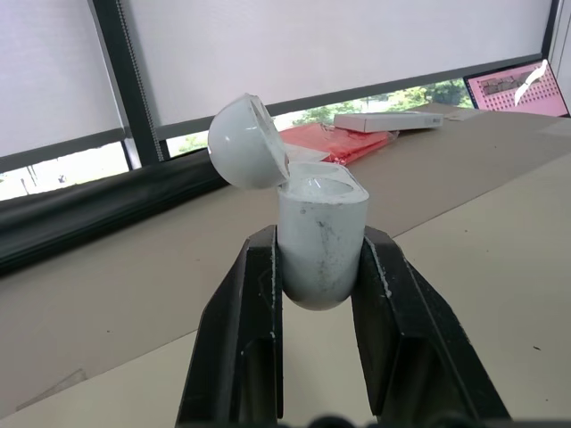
From the camera's viewpoint, the closer of the white earbud case seen at (321, 242) and pixel (252, 61) is the white earbud case seen at (321, 242).
Pixel (430, 70) and the white earbud case seen at (321, 242) sit about 44 inches from each other.
Pixel (370, 135) is more remote from the camera than pixel (36, 389) by 15 inches.
Along the optical axis, pixel (430, 70) is offset behind pixel (172, 108) by 11 inches.
Of pixel (401, 292) and pixel (52, 83), the more remote from the camera is pixel (52, 83).
